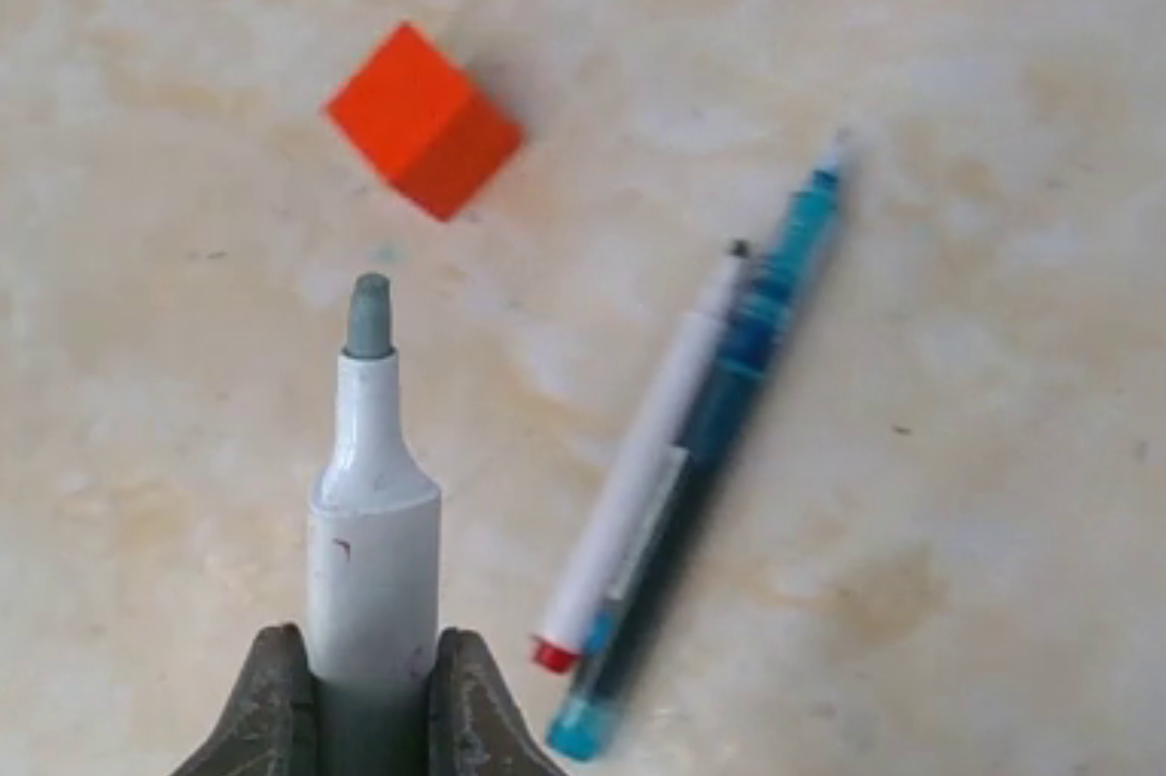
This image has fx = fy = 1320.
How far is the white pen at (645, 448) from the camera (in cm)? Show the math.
Physical size ~ 8.6 cm
Edges: (548, 667), (738, 242)
Apparent size = sqrt((738 - 548)**2 + (667 - 242)**2) = 466 px
Depth = focal length * physical size / apparent size = 1320 * 8.6 / 466 = 24.4 cm
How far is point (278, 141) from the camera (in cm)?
30.0
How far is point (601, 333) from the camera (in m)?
0.258
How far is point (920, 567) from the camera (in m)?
0.224
